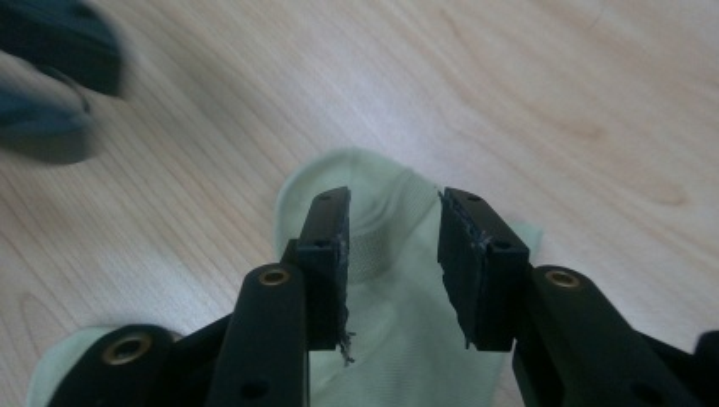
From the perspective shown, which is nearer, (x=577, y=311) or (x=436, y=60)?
(x=577, y=311)

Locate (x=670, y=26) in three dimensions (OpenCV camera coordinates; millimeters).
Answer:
(157, -89, 185)

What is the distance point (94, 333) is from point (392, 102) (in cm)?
15.5

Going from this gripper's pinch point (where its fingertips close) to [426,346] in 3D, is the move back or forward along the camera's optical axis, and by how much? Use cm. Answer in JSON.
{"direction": "forward", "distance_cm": 2.4}

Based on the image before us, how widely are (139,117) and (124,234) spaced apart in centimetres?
5.6

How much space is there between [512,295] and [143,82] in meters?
0.187

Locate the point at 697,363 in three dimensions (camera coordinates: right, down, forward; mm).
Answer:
(54, 25, 58)

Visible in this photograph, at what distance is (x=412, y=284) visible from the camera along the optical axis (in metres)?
0.138

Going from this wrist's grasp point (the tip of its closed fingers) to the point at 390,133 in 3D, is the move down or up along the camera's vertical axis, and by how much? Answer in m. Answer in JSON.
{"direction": "up", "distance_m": 0.038}

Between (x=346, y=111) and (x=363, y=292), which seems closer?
(x=363, y=292)

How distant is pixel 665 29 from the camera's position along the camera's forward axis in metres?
0.184

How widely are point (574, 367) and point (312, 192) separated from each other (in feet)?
0.395

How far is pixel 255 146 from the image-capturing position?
0.165m

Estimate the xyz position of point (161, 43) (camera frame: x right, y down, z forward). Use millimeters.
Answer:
(-99, -81, 185)

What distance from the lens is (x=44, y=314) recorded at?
143mm

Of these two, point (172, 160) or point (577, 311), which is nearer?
point (577, 311)

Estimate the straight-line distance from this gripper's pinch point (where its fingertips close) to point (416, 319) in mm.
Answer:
46

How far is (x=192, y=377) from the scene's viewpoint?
0.197 feet

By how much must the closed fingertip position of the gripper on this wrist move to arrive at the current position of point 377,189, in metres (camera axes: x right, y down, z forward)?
(-0.001, -0.012, 0.043)

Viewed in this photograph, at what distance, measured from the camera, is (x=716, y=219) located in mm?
153

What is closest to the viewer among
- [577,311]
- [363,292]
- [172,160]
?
[577,311]

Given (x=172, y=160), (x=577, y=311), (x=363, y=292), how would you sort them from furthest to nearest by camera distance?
(x=172, y=160) > (x=363, y=292) > (x=577, y=311)

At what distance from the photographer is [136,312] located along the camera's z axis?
0.143 m

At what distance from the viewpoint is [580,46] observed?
18.2 cm

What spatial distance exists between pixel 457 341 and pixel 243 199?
0.102 metres

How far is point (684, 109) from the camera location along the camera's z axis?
0.170m
